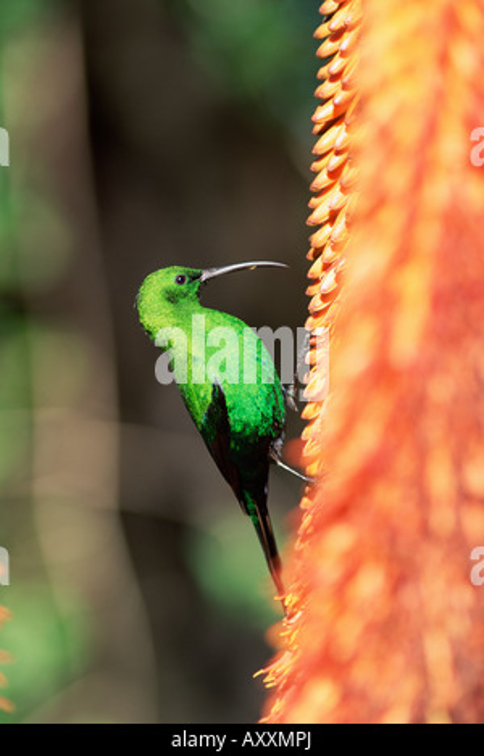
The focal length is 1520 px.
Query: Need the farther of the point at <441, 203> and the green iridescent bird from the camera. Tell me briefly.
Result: The green iridescent bird, I'd say.
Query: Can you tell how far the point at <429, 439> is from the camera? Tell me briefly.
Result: Approximately 14.0 in.
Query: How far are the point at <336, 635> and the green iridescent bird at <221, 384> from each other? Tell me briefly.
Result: About 9.8 in apart.
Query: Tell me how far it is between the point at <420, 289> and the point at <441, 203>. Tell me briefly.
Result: My estimate is 0.8 in.
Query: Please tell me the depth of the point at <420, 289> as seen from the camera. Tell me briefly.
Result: About 14.2 in from the camera.
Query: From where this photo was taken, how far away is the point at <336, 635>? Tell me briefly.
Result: 14.5 in or so.
